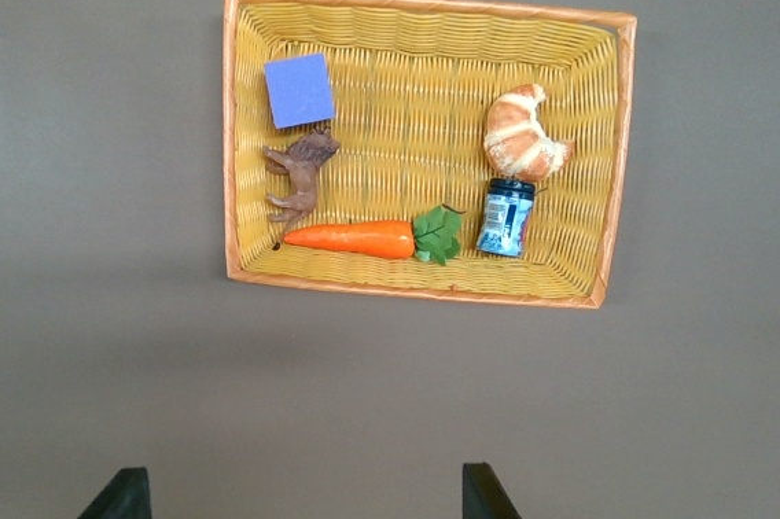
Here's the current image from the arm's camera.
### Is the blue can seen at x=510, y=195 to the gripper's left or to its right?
I'm going with right.

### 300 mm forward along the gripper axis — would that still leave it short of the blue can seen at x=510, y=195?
Yes.

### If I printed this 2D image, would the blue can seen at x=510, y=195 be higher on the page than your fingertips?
Yes.

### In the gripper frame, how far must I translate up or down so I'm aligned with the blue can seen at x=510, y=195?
Offset is 101 mm up.

